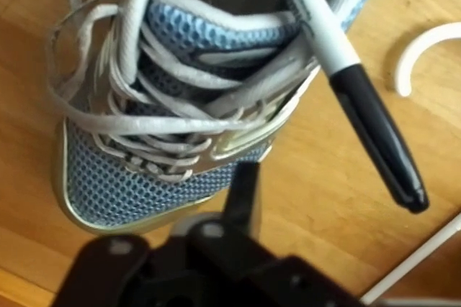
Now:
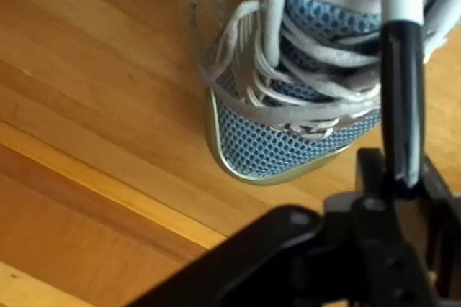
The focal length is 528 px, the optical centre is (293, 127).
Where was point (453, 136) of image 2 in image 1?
[349, 180]
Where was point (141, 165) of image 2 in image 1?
[15, 241]
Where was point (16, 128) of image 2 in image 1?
out of view
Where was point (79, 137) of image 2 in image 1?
out of view
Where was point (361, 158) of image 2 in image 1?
moved
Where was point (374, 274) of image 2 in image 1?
on the gripper
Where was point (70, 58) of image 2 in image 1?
out of view
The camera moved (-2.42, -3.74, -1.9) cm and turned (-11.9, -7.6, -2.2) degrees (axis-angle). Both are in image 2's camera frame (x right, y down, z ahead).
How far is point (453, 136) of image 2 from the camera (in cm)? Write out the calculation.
Same point in image 1: (349, 180)
Lens distortion: small
Corrected for the turn = (349, 180) rotated by (11.9, 7.6, 2.2) degrees = (422, 73)
Disparity in y = 73 − 136 = -63 px
Pixels from centre = 73 − 127 = -54 px
Depth = (focal length × move down − pixels from centre × move ahead) / disparity = (528 × (-3.74) − (-54) × (-1.9)) / (-63) = (-1974.72 − 102.6) / (-63) = -2077.32 / (-63) = 33.0 cm
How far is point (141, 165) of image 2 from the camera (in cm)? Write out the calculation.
Same point in image 1: (15, 241)
Lens distortion: small
Corrected for the turn = (15, 241) rotated by (11.9, 7.6, 2.2) degrees = (102, 118)
Disparity in y = 118 − 165 = -47 px
Pixels from centre = 118 − 127 = -9 px
Depth = (focal length × move down − pixels from centre × move ahead) / disparity = (528 × (-3.74) − (-9) × (-1.9)) / (-47) = (-1974.72 − 17.1) / (-47) = -1991.82 / (-47) = 42.4 cm
